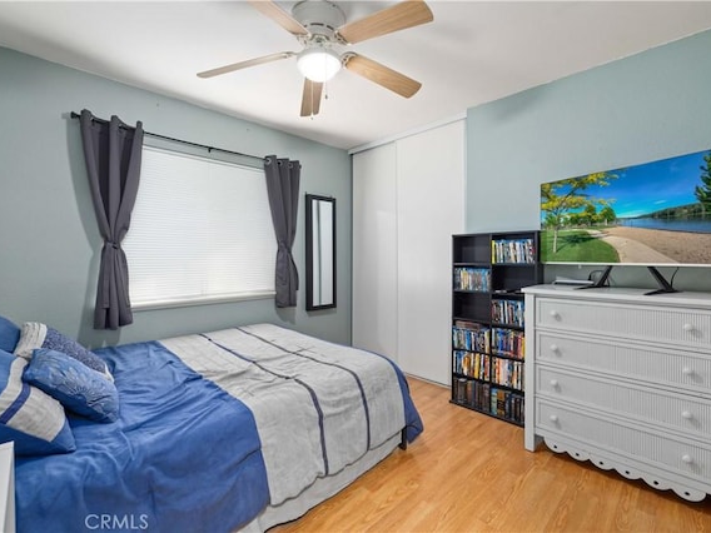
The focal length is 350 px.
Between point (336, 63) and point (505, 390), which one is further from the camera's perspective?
point (505, 390)

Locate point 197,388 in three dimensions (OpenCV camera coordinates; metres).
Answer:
(-0.87, 0.67, 1.87)

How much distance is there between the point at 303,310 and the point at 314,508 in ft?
7.46

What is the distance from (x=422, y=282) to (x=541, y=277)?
1204 millimetres

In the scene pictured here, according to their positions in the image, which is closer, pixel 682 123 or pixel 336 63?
pixel 336 63

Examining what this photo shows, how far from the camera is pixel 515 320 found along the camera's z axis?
109 inches

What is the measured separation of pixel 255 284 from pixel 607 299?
2.92 meters

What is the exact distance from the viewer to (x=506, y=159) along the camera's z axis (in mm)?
3022

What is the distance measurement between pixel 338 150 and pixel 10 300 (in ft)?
11.0

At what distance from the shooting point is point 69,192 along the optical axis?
244 centimetres

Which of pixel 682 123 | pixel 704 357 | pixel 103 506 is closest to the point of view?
pixel 103 506

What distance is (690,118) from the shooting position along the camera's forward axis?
220cm

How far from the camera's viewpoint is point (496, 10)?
6.25 ft

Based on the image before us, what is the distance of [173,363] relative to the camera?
224cm

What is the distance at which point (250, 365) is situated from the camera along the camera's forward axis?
2.20m

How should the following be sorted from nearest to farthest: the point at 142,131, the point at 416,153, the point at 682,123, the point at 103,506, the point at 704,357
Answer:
the point at 103,506
the point at 704,357
the point at 682,123
the point at 142,131
the point at 416,153

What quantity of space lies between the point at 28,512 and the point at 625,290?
302 centimetres

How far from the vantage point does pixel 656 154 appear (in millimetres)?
2307

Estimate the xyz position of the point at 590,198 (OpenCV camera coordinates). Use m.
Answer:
(1.61, -0.47, 2.41)

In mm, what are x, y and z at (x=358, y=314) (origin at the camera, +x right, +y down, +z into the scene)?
(34, 610, 4374)

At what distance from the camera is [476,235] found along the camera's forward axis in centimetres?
307

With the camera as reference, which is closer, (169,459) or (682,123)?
(169,459)

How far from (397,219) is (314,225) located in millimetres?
954
